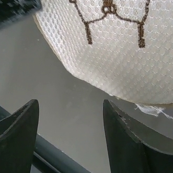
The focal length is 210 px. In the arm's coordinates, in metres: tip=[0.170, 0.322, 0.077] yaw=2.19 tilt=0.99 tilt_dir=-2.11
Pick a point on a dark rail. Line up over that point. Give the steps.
Dark rail: pixel (66, 163)
Spot straight below the gripper: (106, 96)
Error right in the picture ≈ -0.053 m
Error up in the picture ≈ -0.084 m
Picture right, in the arm's axes = (cos(yaw), sin(yaw)) = (cos(2.19), sin(2.19)) = (-0.580, 0.814)
Picture up, in the arm's axes = (-sin(yaw), cos(yaw)) = (-0.814, -0.580)
Move = error right × picture right + error up × picture up = -0.053 × (-0.580, 0.814) + (-0.084) × (-0.814, -0.580) = (0.099, 0.006) m
Target = tip + move = (0.170, 0.322) + (0.099, 0.006) = (0.269, 0.328) m
Distance to move = √(0.099² + 0.006²) = 0.099 m
Lined up to begin with (within 0.02 m)? 0.099 ≥ 0.02, so no
